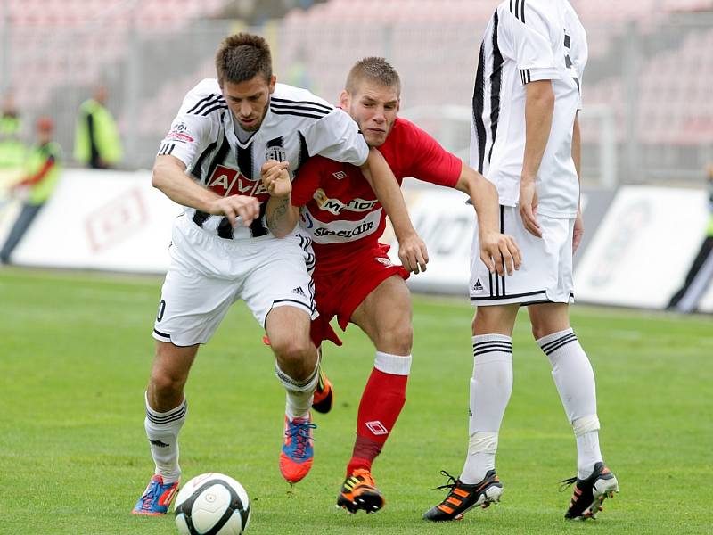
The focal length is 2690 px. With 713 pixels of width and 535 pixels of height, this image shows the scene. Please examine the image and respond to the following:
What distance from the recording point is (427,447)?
1498 cm

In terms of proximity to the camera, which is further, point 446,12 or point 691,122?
point 446,12

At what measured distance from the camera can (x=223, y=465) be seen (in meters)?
13.5

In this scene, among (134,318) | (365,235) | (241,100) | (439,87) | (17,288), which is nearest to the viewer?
(241,100)

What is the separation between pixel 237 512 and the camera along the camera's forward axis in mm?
9992

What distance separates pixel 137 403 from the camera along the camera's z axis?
17.5 meters

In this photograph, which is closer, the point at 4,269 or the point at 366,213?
the point at 366,213

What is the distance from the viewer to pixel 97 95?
42.9m

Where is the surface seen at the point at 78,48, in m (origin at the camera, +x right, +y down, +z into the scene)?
(-4.67, -3.68, 45.28)

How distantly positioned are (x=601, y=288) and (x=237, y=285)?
1794 centimetres

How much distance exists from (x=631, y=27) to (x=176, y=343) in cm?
2451

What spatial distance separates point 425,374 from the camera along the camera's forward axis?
68.1ft

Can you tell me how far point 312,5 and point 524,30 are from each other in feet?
132

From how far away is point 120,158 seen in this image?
4347cm

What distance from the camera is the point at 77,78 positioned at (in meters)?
45.3

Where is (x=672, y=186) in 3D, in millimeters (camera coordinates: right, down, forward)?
(3733, -953, 31828)

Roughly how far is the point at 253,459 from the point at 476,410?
283cm

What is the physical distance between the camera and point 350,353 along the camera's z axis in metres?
23.0

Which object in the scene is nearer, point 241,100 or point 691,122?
point 241,100

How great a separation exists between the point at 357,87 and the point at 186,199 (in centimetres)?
149

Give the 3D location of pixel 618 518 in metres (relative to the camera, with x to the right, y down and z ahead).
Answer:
(1.09, 1.04, 11.20)

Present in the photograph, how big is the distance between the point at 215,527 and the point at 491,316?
2048mm

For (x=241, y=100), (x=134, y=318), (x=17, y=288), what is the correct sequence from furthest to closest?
1. (x=17, y=288)
2. (x=134, y=318)
3. (x=241, y=100)
